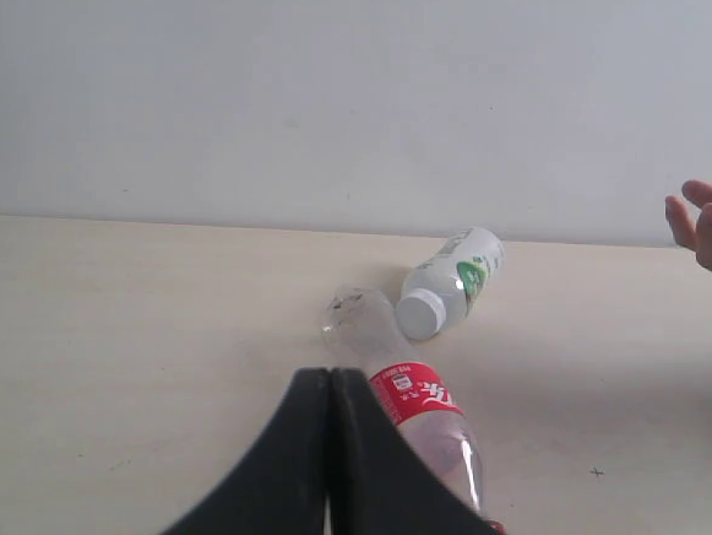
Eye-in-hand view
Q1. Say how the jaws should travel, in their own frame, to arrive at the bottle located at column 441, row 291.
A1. 3.8 inches to the right, 5.7 inches down, 15.0 inches forward

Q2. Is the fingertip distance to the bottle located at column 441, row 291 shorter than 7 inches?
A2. no

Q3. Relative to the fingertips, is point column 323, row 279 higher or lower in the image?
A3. higher

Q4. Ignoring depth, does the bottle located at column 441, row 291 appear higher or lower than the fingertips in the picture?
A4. higher

